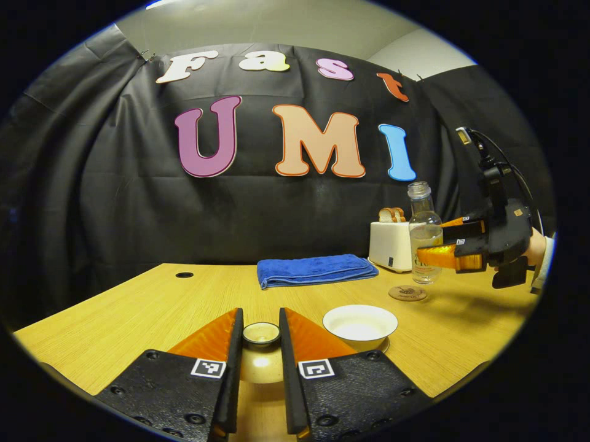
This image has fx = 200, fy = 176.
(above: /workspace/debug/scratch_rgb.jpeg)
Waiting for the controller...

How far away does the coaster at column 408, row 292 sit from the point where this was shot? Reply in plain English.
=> Along the camera's viewing axis, the coaster at column 408, row 292 is 0.343 m out.
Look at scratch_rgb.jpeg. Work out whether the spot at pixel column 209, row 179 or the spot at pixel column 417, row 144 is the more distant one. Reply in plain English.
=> In terms of distance to the camera, between the spot at pixel column 209, row 179 and the spot at pixel column 417, row 144 the larger belongs to the spot at pixel column 417, row 144.
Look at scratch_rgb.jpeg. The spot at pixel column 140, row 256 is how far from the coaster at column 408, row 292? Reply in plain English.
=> A string stretched from the coaster at column 408, row 292 to the spot at pixel column 140, row 256 would measure 0.786 m.
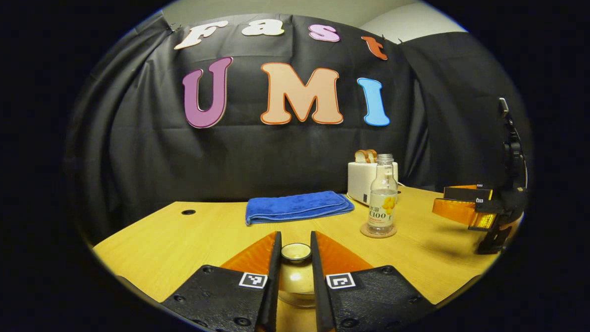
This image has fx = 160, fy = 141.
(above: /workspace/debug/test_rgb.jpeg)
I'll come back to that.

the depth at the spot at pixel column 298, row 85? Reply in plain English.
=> In this image, the depth of the spot at pixel column 298, row 85 is roughly 0.575 m.
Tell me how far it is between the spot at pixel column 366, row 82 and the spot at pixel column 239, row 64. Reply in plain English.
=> distance from the spot at pixel column 366, row 82 to the spot at pixel column 239, row 64 is roughly 0.614 m
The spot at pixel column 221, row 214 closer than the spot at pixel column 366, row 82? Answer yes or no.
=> yes
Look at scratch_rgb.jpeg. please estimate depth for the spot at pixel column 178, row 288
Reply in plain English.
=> Relative to the camera, the spot at pixel column 178, row 288 sits at a depth of 0.377 m.
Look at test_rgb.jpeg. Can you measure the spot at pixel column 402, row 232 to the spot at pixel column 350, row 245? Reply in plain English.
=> The 3D distance between the spot at pixel column 402, row 232 and the spot at pixel column 350, row 245 comes to 0.127 m.
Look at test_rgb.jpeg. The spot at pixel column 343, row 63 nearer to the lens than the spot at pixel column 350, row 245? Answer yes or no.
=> no
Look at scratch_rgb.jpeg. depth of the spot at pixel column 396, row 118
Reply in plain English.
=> The depth of the spot at pixel column 396, row 118 is 0.726 m.
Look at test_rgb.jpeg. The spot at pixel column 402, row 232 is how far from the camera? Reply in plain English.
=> Looking through the camera, the spot at pixel column 402, row 232 is about 0.264 m away.
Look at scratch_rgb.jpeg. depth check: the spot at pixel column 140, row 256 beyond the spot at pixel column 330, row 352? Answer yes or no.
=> yes
